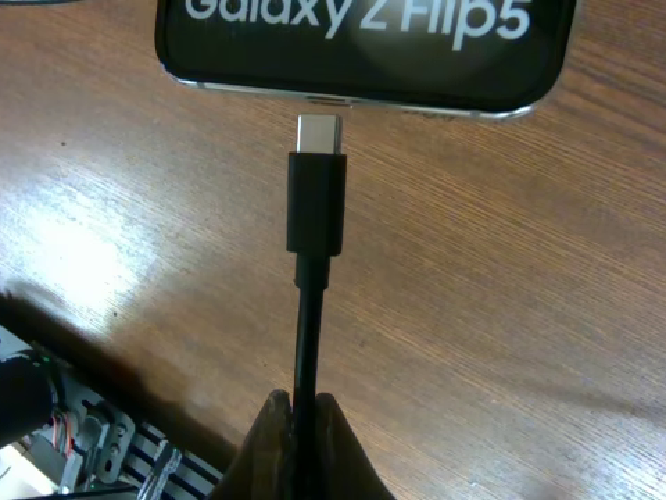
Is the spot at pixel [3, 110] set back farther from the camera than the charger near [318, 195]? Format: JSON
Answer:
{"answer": true}
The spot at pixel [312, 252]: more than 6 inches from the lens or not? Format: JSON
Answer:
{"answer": false}
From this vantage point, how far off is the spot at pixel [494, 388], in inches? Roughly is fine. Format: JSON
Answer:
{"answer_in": 12}
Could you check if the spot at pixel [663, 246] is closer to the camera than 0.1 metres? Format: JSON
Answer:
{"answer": false}
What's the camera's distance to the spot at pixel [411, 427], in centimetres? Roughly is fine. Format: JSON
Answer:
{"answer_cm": 31}
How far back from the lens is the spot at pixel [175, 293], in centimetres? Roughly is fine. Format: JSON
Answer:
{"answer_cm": 35}
